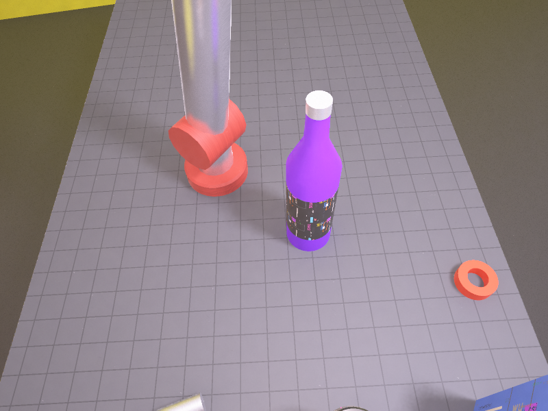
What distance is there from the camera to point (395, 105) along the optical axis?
2.833ft

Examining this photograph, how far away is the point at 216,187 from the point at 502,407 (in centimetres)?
52.1

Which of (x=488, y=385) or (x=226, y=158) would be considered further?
(x=226, y=158)

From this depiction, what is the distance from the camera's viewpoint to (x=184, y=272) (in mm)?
666

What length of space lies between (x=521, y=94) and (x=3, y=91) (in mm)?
2690

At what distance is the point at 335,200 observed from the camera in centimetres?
58.5

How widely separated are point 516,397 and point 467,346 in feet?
0.493

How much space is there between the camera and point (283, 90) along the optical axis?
0.900 m

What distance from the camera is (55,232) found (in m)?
0.716

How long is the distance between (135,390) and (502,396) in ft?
1.564

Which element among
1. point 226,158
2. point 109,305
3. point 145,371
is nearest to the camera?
point 145,371

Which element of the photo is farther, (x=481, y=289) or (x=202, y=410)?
(x=481, y=289)

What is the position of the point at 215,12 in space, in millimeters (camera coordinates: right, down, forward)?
(-65, -215, 447)

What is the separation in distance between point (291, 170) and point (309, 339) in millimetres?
258

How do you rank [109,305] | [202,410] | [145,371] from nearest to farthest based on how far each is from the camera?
1. [202,410]
2. [145,371]
3. [109,305]

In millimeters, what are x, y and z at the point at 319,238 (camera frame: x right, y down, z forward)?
(74, 54, 649)

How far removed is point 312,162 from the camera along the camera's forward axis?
50.5 cm

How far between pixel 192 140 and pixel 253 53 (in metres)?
0.442

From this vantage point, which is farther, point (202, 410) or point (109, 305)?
point (109, 305)

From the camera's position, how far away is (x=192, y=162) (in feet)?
2.270

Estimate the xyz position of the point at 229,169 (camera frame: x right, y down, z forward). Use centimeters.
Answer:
(-8.1, -6.6, 73.7)

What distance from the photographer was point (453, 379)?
56.5 centimetres

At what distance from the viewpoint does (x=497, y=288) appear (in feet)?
2.081
